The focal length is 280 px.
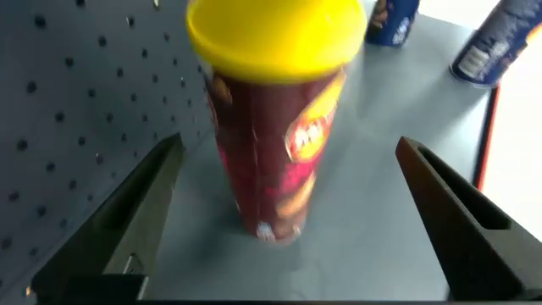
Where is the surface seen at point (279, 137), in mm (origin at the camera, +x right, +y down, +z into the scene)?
(5, -9, 133)

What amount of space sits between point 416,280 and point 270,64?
0.243 m

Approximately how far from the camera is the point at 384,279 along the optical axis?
24.7 cm

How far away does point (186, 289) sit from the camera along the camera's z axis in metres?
0.248

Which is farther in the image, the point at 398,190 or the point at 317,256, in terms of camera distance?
the point at 398,190

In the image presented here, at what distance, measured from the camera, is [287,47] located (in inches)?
3.93

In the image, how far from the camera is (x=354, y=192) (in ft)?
0.976

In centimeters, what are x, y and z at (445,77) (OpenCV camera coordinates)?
(25.6, -11.7, 40.1)

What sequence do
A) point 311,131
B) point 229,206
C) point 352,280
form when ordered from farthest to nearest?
point 229,206, point 352,280, point 311,131

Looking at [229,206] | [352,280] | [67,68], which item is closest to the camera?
[67,68]

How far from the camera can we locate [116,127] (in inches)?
8.98

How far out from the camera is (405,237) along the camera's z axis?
267 mm

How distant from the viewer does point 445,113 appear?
0.359 meters

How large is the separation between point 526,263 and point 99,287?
101 mm

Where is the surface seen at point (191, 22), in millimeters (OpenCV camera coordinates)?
(-30, -52, 107)

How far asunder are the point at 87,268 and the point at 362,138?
0.320 m

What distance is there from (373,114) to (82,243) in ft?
1.161

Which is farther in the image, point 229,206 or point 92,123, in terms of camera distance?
point 229,206

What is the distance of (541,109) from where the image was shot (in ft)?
1.227

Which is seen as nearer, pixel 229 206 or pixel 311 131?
pixel 311 131

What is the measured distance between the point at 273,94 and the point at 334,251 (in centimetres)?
20.0

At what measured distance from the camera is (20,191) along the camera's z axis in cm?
18.4

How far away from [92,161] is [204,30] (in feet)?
0.570
